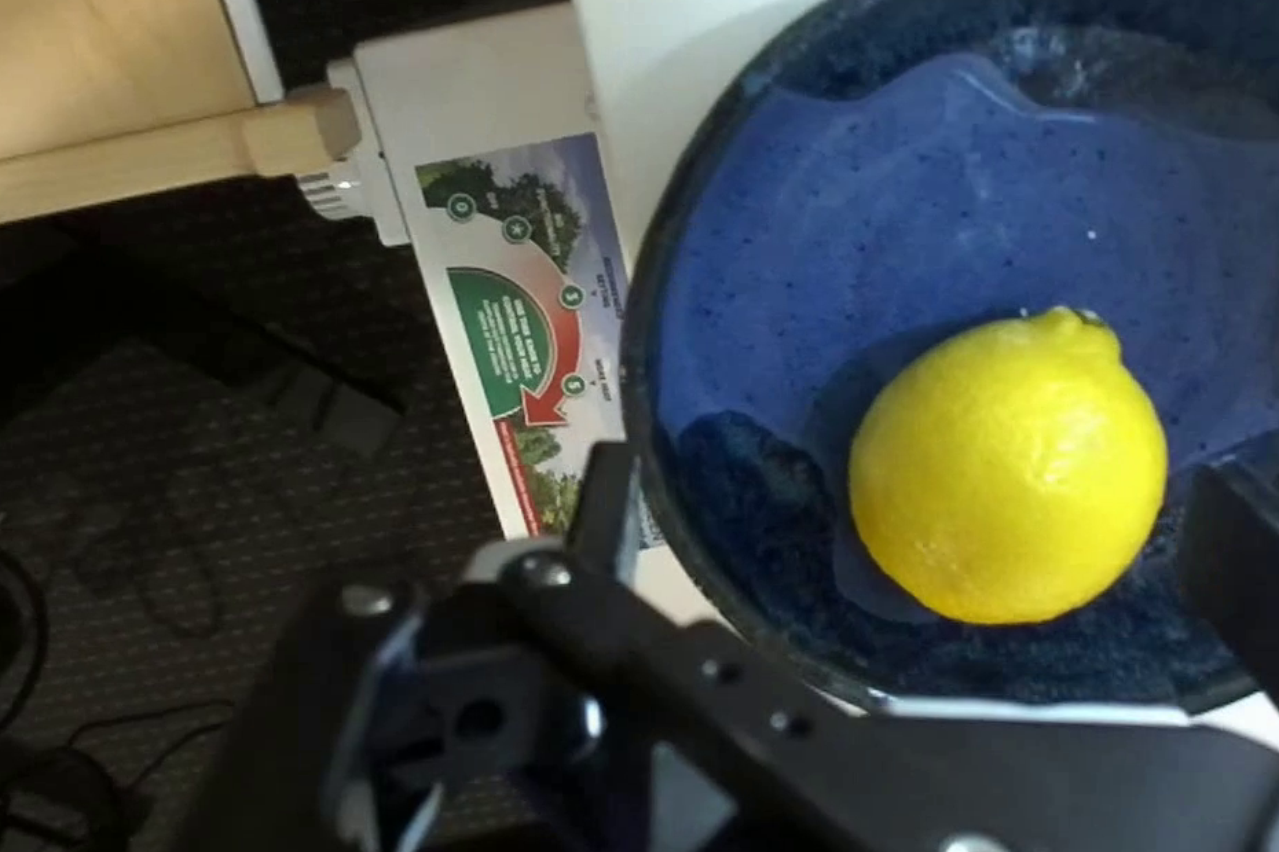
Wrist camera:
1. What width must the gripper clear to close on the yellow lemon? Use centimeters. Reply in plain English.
Maybe 7.7 cm.
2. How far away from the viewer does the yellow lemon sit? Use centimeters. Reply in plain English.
22.8 cm, roughly.
